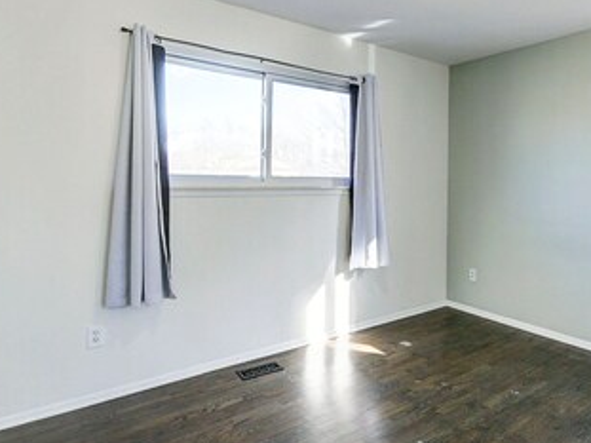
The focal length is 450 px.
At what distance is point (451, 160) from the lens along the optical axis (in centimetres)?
412

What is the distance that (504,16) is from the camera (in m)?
2.75

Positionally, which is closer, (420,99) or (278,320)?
(278,320)

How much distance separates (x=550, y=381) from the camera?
2.62 meters

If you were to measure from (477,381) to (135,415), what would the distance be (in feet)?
6.34

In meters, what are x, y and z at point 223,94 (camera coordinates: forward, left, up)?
(3.00, 0.43, 0.85)

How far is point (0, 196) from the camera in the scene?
2432mm

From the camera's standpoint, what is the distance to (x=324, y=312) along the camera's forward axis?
3533mm

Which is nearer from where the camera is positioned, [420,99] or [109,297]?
[109,297]

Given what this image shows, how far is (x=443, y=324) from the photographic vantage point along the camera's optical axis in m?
3.75

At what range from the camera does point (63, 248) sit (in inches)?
102

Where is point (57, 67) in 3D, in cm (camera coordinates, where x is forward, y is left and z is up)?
(248, 118, 81)

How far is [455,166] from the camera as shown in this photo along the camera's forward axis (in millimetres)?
4082

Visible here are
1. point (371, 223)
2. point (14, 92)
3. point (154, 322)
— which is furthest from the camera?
point (371, 223)

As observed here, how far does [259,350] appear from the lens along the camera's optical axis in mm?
3251

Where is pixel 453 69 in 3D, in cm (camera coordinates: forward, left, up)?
(402, -156, 148)

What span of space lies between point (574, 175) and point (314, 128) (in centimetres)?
202

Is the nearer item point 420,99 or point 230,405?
point 230,405

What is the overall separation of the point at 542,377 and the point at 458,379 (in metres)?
0.53

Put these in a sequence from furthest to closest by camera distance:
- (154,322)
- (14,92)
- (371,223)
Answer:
(371,223) > (154,322) > (14,92)

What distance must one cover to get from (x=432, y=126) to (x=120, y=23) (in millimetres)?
2675

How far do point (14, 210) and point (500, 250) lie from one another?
339cm

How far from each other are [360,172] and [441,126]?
119 centimetres
